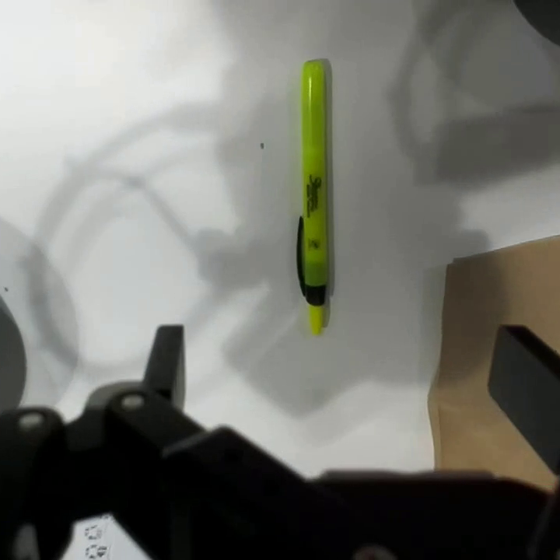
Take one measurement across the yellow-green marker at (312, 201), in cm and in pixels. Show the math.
Real size: about 15.7 cm
Edge pixels: (310, 61), (314, 334)
Size in pixels = sqrt((314 - 310)^2 + (334 - 61)^2) = 273 px
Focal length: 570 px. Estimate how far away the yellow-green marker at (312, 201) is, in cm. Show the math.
Depth = focal length * real size / size in pixels = 570 * 15.7 / 273 = 32.8 cm
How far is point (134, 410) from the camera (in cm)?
11.3
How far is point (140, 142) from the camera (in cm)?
31.0
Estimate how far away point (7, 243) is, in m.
0.33
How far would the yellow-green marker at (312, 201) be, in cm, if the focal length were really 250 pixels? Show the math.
Depth = focal length * real size / size in pixels = 250 * 15.7 / 273 = 14.4 cm
